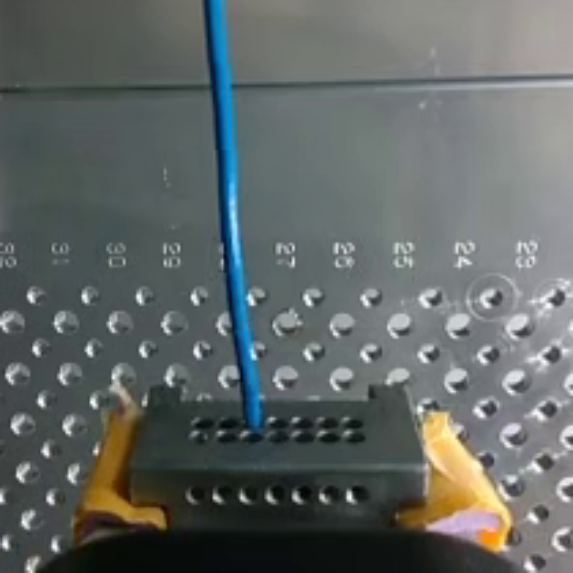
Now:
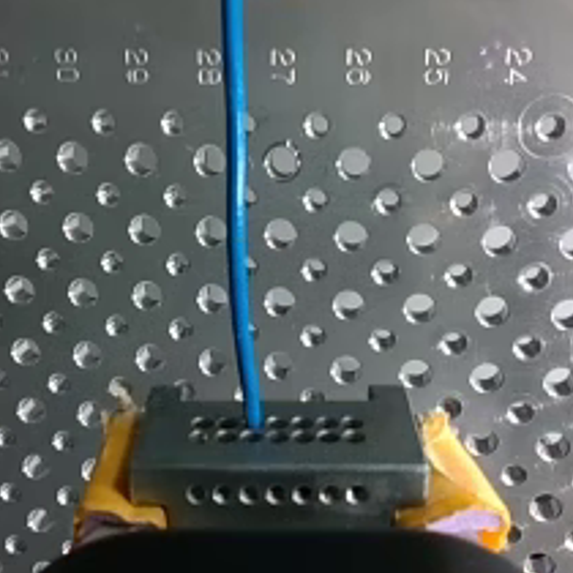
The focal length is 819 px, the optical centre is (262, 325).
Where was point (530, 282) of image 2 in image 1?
[483, 410]
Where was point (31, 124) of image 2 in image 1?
[87, 298]
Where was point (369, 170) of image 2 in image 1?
[355, 329]
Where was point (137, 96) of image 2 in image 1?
[172, 277]
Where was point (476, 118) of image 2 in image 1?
[435, 291]
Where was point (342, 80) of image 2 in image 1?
[332, 264]
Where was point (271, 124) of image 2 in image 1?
[277, 296]
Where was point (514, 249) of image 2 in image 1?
[469, 386]
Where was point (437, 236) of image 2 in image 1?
[409, 375]
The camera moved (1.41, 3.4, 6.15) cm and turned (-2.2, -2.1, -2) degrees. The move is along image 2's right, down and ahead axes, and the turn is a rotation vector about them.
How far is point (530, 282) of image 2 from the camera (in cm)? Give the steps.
Match in image 1: (483, 410)
Lens distortion: small
With the camera's turn undone = (483, 410) rotated by (2.2, 2.1, 2) degrees = (512, 387)
Shift in y = 387 - 282 = 105 px
Pixels from centre = 387 - 325 = 62 px
Depth = (focal length * move down - pixels from centre * move ahead) / shift = (819 * 3.4 - 62 * 6.15) / 105 = (2784.6 - 381.3) / 105 = 2403.3 / 105 = 22.9 cm
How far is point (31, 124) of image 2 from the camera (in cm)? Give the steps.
Match in image 1: (87, 298)
Lens distortion: small
With the camera's turn undone = (87, 298) rotated by (2.2, 2.1, 2) degrees = (119, 261)
Shift in y = 261 - 124 = 137 px
Pixels from centre = 261 - 325 = -64 px
Depth = (focal length * move down - pixels from centre * move ahead) / shift = (819 * 3.4 - (-64) * 6.15) / 137 = (2784.6 - (-393.6)) / 137 = 3178.2 / 137 = 23.2 cm
